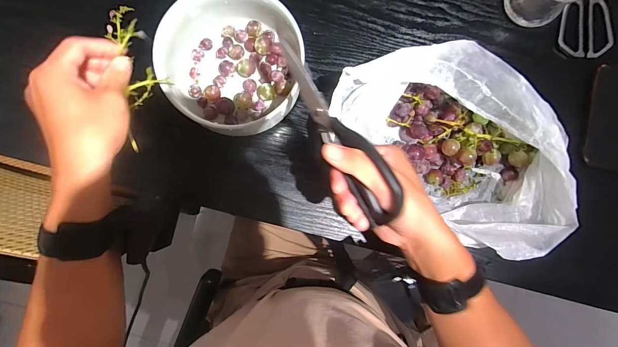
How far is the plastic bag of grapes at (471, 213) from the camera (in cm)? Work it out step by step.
Edges: (376, 58), (562, 241)
Real size: about 34.3 cm
Apparent size = sqrt((562 - 376)^2 + (241 - 58)^2) = 261 px
Focal length: about 300 px
Distance = focal length * real size / apparent size = 300 * 34.3 / 261 = 39.4 cm
